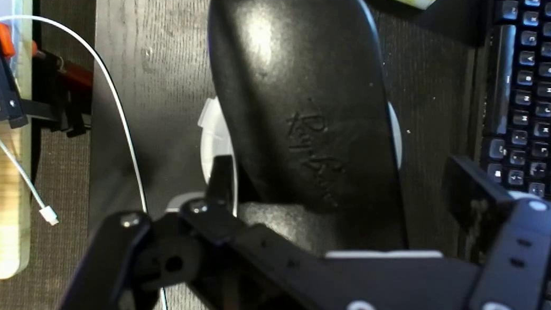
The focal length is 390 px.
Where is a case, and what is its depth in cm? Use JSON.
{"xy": [297, 68], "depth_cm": 14.3}
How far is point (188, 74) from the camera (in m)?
0.422
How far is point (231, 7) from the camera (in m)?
0.145
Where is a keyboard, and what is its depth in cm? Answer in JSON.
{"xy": [547, 74], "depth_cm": 36.5}
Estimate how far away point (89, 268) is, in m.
0.090
